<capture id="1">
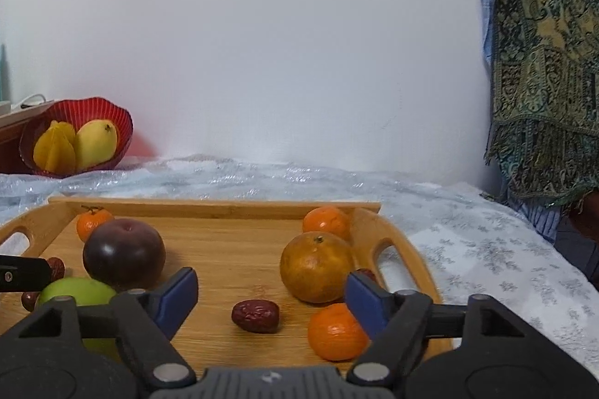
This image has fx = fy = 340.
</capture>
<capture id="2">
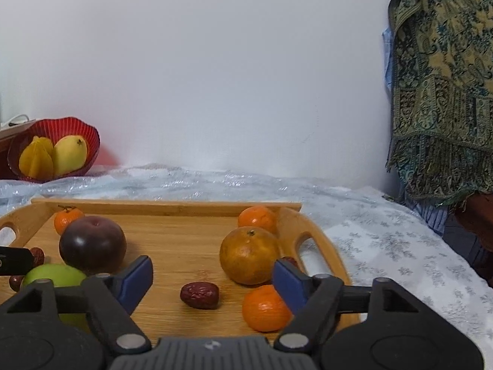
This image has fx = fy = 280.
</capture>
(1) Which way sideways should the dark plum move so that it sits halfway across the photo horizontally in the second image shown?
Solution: Right
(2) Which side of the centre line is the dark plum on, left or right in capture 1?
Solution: Left
